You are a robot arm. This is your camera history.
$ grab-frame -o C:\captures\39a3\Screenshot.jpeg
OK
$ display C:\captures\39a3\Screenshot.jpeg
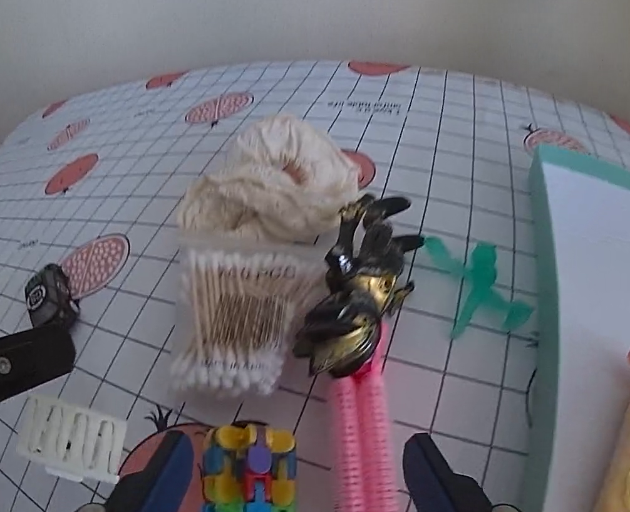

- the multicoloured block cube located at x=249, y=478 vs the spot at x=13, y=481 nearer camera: The multicoloured block cube located at x=249, y=478.
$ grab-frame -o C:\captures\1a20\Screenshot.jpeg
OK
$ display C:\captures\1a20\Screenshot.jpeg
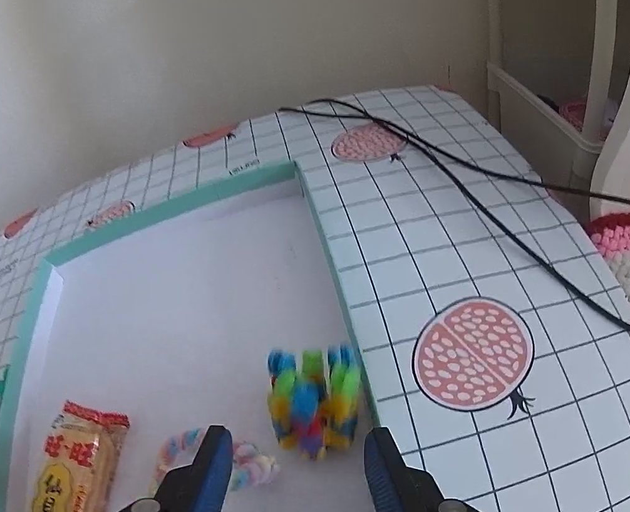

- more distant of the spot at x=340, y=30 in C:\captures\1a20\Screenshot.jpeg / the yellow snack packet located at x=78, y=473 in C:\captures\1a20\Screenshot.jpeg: The spot at x=340, y=30 in C:\captures\1a20\Screenshot.jpeg.
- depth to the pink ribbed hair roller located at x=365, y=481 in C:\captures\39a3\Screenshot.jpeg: 0.119m.
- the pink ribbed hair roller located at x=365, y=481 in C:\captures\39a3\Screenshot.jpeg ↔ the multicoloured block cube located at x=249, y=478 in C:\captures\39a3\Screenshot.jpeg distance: 0.042m.
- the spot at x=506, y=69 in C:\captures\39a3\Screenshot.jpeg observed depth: 0.377m.
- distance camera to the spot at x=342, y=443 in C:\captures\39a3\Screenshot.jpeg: 0.128m.
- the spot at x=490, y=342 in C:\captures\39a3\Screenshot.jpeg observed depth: 0.169m.
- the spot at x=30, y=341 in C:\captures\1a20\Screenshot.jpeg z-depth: 0.217m.
